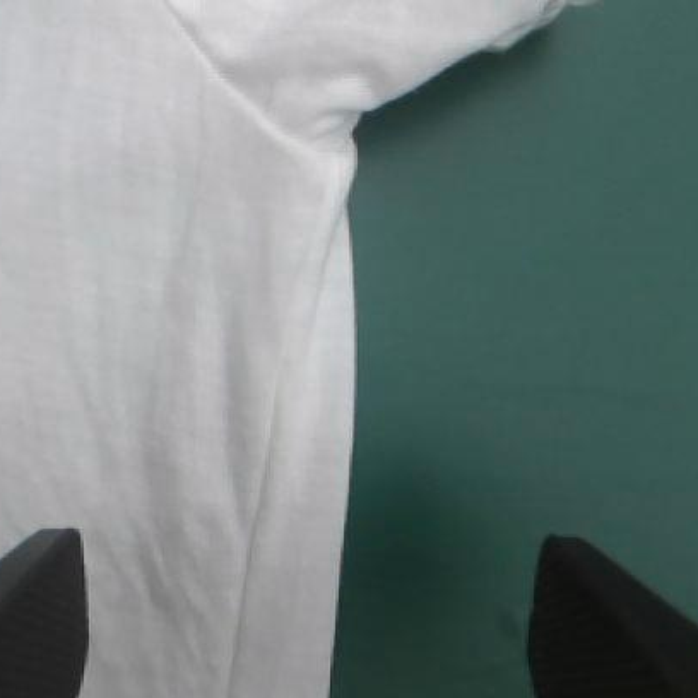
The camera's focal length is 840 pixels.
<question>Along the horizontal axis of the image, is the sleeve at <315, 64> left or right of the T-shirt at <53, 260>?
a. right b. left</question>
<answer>a</answer>
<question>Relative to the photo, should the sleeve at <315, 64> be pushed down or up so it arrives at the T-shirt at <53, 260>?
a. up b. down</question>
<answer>b</answer>
